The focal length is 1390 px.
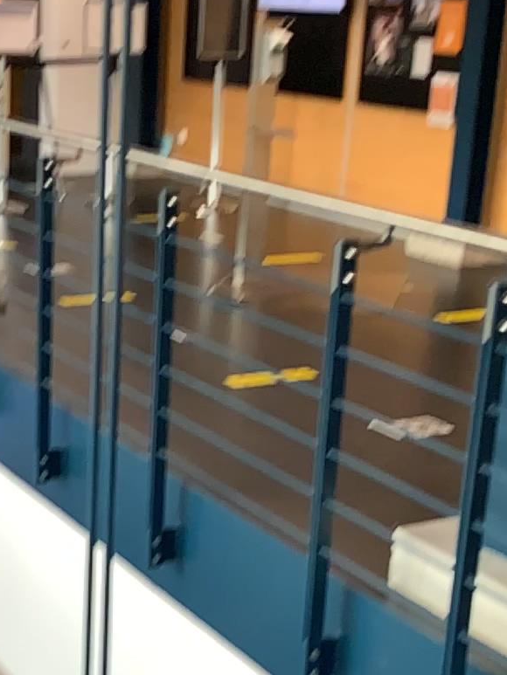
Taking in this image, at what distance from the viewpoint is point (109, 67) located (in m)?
2.62

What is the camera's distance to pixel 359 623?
12.1 ft

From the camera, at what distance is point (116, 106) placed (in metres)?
2.64

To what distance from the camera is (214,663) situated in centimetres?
436

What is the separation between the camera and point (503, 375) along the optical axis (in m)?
3.04

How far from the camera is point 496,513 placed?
3.32m

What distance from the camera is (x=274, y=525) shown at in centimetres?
429

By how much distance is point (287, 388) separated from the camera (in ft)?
16.1

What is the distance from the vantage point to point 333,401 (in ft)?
11.4
